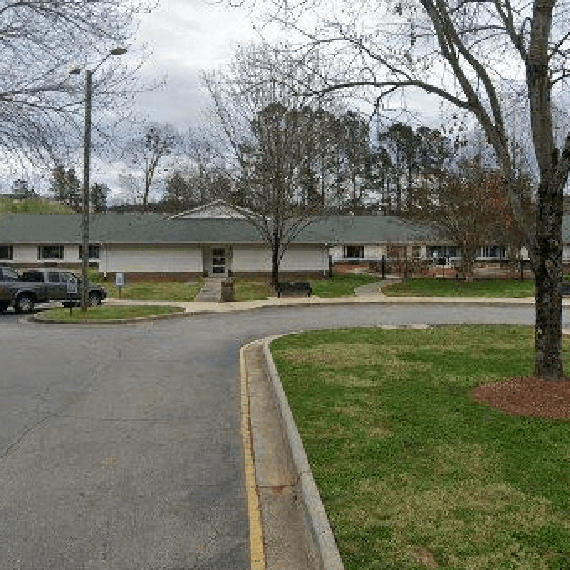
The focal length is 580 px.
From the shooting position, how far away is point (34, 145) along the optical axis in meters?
12.0

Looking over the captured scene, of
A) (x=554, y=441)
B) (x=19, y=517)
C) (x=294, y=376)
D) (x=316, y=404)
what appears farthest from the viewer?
(x=294, y=376)

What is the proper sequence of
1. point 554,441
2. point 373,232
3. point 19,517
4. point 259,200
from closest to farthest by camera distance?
point 19,517, point 554,441, point 259,200, point 373,232

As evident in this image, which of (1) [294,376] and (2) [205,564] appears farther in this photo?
(1) [294,376]

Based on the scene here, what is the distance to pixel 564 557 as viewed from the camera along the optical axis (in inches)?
173

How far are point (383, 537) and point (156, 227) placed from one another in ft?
121

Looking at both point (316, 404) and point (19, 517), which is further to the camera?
point (316, 404)

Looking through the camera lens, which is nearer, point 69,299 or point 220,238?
point 69,299

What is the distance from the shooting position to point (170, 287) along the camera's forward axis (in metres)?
33.9

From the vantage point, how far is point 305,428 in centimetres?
766

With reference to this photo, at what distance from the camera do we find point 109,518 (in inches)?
219

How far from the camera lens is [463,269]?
34.7 metres

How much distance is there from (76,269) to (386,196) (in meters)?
32.6

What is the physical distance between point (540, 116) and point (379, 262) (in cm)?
3941

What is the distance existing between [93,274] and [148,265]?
15.7 ft

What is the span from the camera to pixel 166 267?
1537 inches

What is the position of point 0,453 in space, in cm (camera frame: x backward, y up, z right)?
(-746, -198, -336)

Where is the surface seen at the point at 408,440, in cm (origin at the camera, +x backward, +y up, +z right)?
(-705, -184, 150)

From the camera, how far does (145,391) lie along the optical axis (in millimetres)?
10479

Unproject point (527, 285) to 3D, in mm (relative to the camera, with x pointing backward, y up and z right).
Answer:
(-33556, -3, 14378)

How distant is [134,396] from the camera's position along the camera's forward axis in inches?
399

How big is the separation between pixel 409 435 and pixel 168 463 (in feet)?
9.44

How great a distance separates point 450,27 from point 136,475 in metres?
7.47
